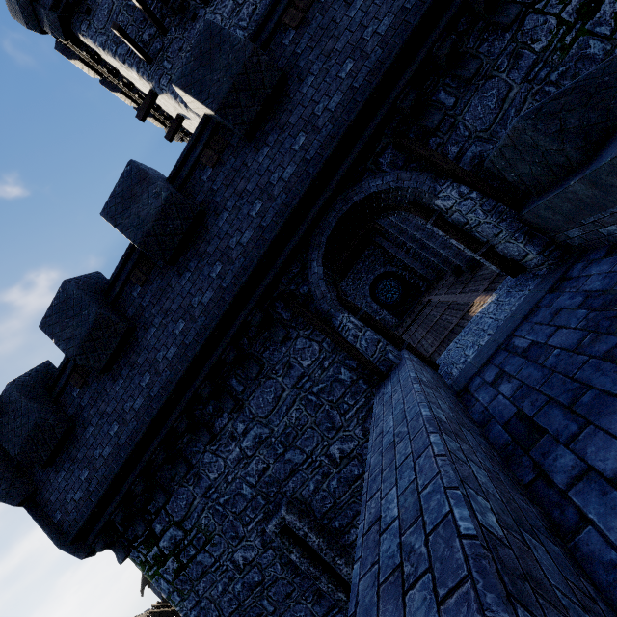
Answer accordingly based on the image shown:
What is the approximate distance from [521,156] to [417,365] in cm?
349

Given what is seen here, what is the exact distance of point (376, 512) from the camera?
2338 mm

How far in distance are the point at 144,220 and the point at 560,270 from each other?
297 inches

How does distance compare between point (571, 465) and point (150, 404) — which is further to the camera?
point (150, 404)

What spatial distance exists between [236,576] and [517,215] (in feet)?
31.1

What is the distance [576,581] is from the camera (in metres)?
1.64

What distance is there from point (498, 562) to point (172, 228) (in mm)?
6642

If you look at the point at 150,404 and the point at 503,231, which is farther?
the point at 150,404

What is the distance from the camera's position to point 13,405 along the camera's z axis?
7.23 m

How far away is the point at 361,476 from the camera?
6.28m

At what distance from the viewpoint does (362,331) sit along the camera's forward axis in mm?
6039

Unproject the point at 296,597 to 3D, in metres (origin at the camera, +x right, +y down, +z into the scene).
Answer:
(-0.26, 6.27, 6.70)

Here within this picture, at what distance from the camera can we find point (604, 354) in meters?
2.97

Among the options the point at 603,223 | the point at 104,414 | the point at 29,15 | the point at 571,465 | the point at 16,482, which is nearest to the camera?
the point at 571,465

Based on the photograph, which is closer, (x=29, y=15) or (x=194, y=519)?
(x=194, y=519)

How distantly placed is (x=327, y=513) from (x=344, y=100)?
8169 millimetres

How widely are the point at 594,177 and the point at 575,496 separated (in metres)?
3.24

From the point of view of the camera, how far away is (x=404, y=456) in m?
2.60

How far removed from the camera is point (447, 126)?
571 cm

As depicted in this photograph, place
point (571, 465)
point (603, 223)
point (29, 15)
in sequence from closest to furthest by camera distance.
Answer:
point (571, 465)
point (603, 223)
point (29, 15)

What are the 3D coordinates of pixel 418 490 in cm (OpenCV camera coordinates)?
(72, 118, 201)

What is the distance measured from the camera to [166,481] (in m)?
7.44

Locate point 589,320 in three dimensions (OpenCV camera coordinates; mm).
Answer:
(3206, 137, 3520)
